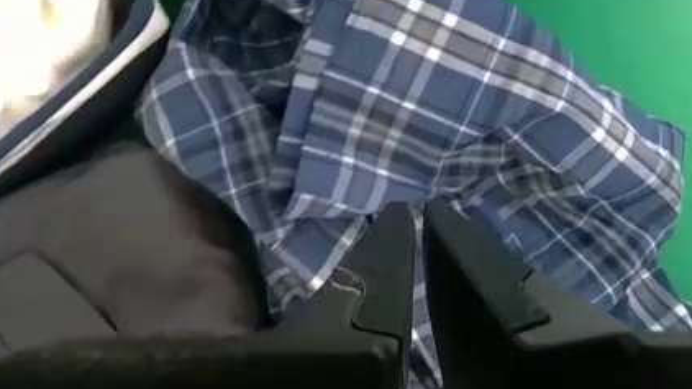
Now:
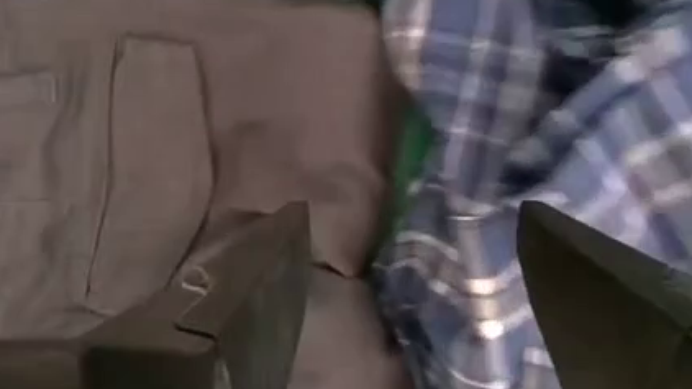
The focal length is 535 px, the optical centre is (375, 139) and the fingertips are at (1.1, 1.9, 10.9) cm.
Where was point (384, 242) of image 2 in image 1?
[266, 292]
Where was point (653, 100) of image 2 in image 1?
[336, 90]
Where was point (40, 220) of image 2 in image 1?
out of view
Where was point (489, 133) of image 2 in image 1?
[255, 178]
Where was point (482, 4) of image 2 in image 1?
[198, 93]
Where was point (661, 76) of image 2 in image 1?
[328, 72]
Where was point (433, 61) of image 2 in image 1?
[191, 154]
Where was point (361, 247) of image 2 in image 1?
[246, 308]
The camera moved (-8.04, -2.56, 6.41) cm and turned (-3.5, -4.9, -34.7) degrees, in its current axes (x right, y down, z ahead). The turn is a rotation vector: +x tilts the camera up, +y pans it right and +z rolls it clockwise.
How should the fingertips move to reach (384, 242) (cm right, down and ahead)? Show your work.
In image 1: (266, 292)
Lens distortion: small
With the camera's turn undone = (266, 292) rotated by (3.5, 4.9, 34.7) degrees = (255, 184)
Shift in x = 255 − 384 = -129 px
Pixels from centre = 255 − 375 = -120 px
Depth = (focal length × move right − pixels from centre × move ahead) ÷ shift = (535 × (-8.04) − (-120) × 6.41) ÷ (-129) = (-4301.4 − (-769.2)) ÷ (-129) = -3532.2 ÷ (-129) = 27.4 cm
Right of the camera = (x − centre x) × depth ÷ focal length = (384 − 375) × 27.4 ÷ 535 = 0.5 cm
Down from the camera = (y − centre y) × depth ÷ focal length = (242 − 139) × 27.4 ÷ 535 = 5.3 cm
From the fingertips = (right, down, depth) − fingertips = (0.5, 5.3, 27.4) − (1.1, 1.9, 10.9) = (-0.6, 3.4, 16.5) cm
Would the fingertips close on that exact spot? no
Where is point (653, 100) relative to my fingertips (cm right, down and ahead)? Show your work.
In image 1: (336, 90)
Lens distortion: small
With the camera's turn undone = (336, 90) rotated by (3.5, 4.9, 34.7) degrees = (424, 59)
Shift in x = 424 − 653 = -229 px
Pixels from centre = 424 − 375 = 49 px
Depth = (focal length × move right − pixels from centre × move ahead) ÷ shift = (535 × (-8.04) − 49 × 6.41) ÷ (-229) = (-4301.4 − 314.09) ÷ (-229) = -4615.49 ÷ (-229) = 20.2 cm
Right of the camera = (x − centre x) × depth ÷ focal length = (653 − 375) × 20.2 ÷ 535 = 10.5 cm
Down from the camera = (y − centre y) × depth ÷ focal length = (100 − 139) × 20.2 ÷ 535 = -1.5 cm
From the fingertips = (right, down, depth) − fingertips = (10.5, -1.5, 20.2) − (1.1, 1.9, 10.9) = (9.4, -3.4, 9.3) cm
Would the fingertips close on that exact spot? no
